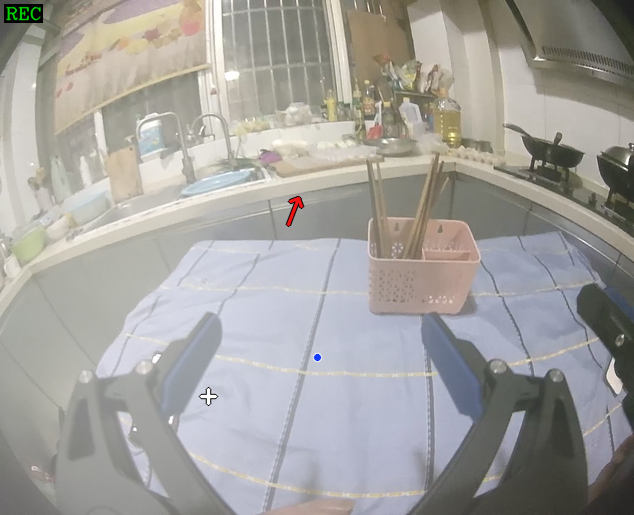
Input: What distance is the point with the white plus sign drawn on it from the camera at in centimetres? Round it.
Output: Estimated at 25 centimeters.
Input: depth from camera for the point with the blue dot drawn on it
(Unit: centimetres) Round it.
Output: The point with the blue dot drawn on it sits about 31 centimeters away.
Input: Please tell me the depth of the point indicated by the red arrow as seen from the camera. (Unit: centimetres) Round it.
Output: The depth is 75 centimeters.
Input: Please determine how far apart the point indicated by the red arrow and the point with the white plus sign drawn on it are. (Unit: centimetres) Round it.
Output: ~61 centimeters
